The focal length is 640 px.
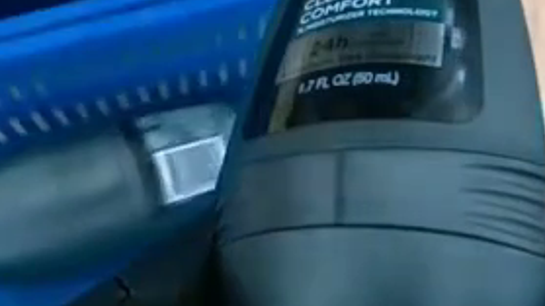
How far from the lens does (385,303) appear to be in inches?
2.80

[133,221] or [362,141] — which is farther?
[133,221]

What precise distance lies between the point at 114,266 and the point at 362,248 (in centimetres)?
13.9

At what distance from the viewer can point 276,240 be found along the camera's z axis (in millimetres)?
77

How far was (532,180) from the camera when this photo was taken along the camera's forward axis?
0.078 m

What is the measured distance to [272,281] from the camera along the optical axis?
0.249 feet

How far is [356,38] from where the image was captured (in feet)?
0.280

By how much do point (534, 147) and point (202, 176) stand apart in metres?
0.130

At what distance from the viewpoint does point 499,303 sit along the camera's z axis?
0.073m

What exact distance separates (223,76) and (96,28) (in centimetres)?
5.4

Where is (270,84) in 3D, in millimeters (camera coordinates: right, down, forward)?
(0, -10, 91)

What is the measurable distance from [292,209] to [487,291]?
24 mm

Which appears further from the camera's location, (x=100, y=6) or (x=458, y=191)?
(x=100, y=6)

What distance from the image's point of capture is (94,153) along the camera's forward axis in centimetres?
18.9

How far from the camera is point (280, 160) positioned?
0.081m

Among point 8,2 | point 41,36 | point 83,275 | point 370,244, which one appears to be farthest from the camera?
point 8,2

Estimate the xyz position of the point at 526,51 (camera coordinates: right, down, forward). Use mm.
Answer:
(36, -14, 88)

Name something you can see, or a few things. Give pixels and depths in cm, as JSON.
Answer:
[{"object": "dark Dove bottle", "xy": [383, 151], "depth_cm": 7.6}]
